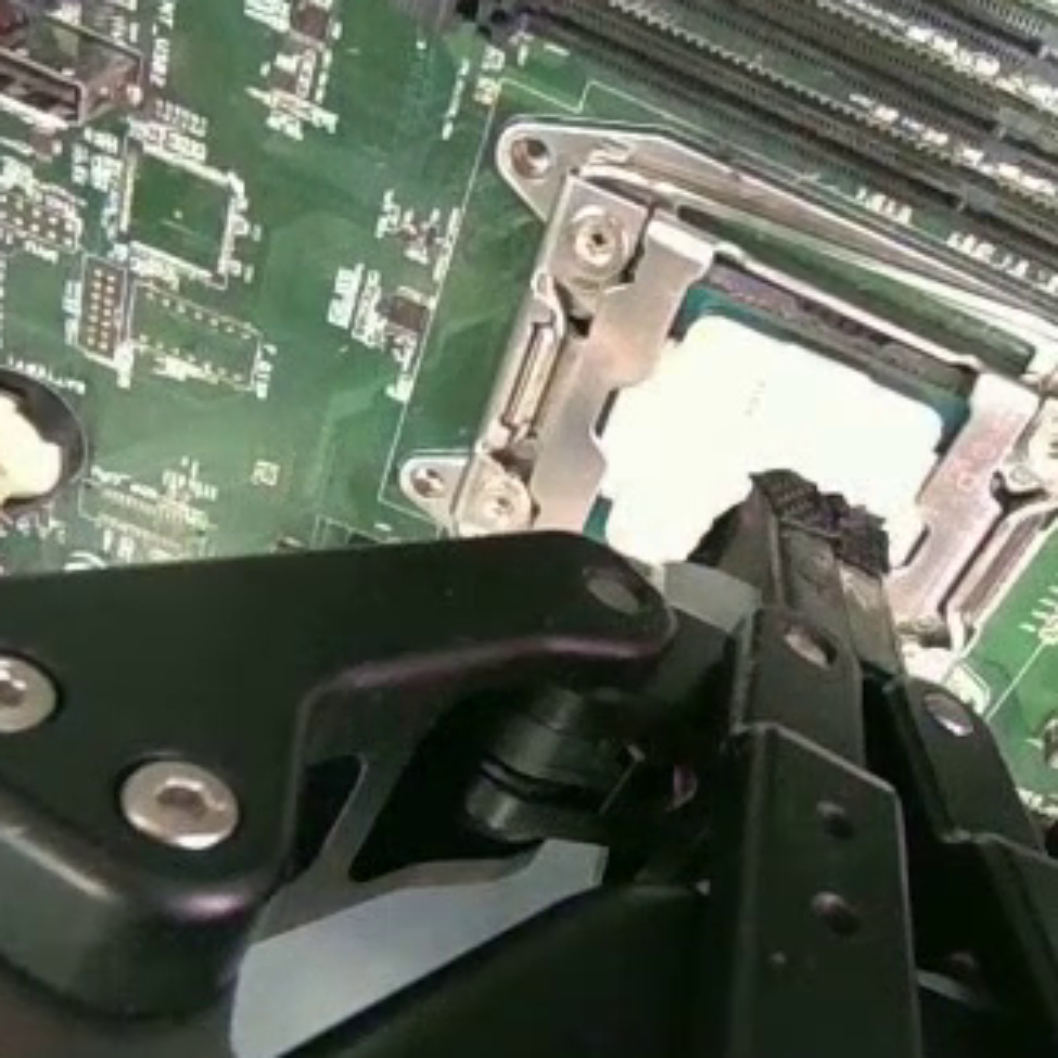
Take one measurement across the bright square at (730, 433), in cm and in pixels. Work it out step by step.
Actual span ≈ 4.9 cm
Edge pixels: (599, 446), (943, 414)
Span in the image = sqrt((943 - 599)^2 + (446 - 414)^2) = 345 px
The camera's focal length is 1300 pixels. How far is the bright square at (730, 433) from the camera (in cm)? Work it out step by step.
Distance = focal length * actual span / span in the image = 1300 * 4.9 / 345 = 18.5 cm
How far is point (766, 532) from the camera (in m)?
0.144
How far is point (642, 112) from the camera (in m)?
0.167
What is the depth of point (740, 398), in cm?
18.1
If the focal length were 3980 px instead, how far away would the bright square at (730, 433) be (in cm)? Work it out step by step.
Distance = focal length * actual span / span in the image = 3980 * 4.9 / 345 = 56.5 cm
